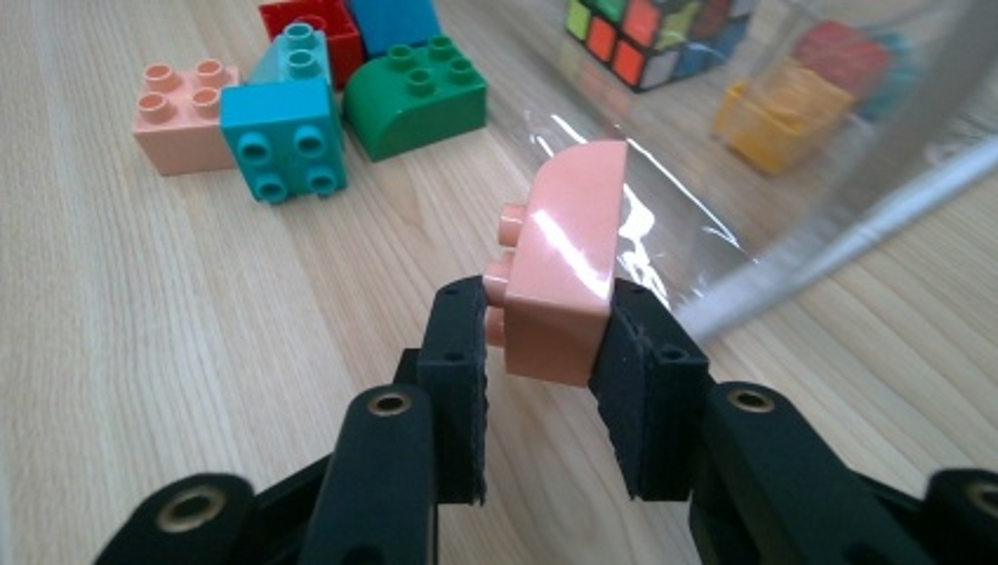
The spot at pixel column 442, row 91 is 0.02 metres above the tabletop.
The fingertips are 0.04 metres off the tabletop.
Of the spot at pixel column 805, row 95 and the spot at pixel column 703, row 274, the spot at pixel column 805, row 95 is higher.
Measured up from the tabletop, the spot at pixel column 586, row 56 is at 0.00 metres.
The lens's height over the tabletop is 0.14 metres.
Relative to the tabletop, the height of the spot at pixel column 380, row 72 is 0.02 metres.
